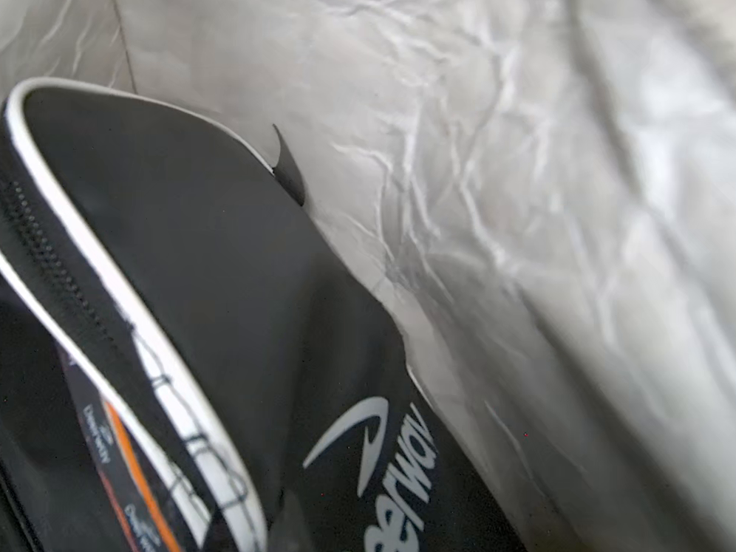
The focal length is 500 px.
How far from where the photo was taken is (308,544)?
79 mm

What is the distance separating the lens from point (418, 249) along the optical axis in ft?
0.615

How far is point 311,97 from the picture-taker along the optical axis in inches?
7.03

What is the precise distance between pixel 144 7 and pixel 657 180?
0.526 feet

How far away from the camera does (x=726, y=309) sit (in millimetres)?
100

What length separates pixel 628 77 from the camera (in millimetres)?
101

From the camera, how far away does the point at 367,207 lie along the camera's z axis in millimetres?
202

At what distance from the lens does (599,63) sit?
10.4 cm

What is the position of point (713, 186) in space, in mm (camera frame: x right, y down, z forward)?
(56, -15, 97)

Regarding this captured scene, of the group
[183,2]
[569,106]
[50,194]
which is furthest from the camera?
[183,2]

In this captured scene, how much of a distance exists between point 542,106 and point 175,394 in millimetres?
97

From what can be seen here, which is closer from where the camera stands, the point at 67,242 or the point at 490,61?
the point at 67,242

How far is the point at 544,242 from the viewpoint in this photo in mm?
132

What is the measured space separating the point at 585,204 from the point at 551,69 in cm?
2.8

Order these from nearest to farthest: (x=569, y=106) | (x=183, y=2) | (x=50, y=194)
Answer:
(x=50, y=194)
(x=569, y=106)
(x=183, y=2)

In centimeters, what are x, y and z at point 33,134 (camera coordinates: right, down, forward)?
(-6.3, -2.5, 8.1)

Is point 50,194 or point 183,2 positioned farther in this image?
point 183,2

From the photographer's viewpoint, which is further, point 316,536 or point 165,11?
point 165,11

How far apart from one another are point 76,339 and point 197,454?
2.8 cm

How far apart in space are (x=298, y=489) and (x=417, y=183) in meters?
0.110

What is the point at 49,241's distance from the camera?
0.079m

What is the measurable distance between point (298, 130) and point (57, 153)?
0.394ft

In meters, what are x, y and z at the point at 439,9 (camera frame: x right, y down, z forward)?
(0.017, -0.063, 0.128)
